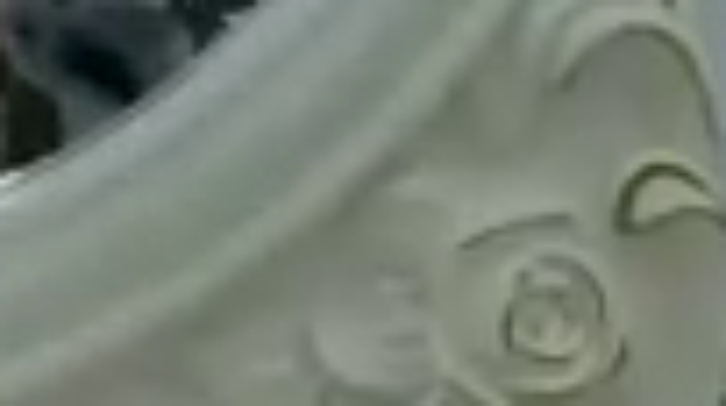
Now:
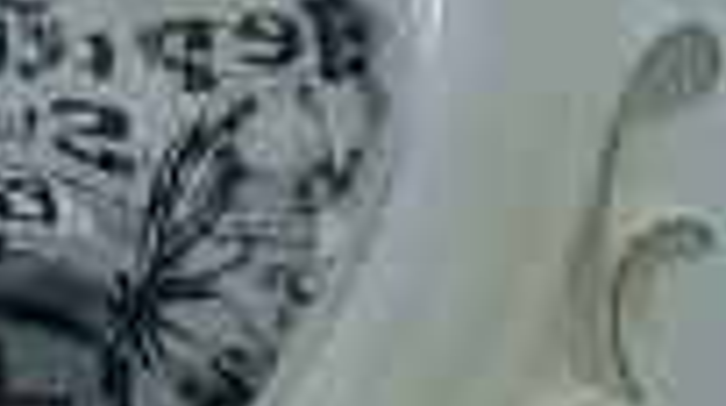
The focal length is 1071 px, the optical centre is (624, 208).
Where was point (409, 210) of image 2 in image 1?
out of view
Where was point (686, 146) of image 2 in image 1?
out of view
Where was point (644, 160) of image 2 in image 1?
out of view
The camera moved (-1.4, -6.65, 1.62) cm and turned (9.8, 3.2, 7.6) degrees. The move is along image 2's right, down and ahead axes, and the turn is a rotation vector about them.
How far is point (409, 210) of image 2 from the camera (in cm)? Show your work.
Same point in image 1: out of view, so can't triangulate
Depth ≈ 29.8 cm
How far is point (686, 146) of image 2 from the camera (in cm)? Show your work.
Same point in image 1: out of view, so can't triangulate
Depth ≈ 34.3 cm
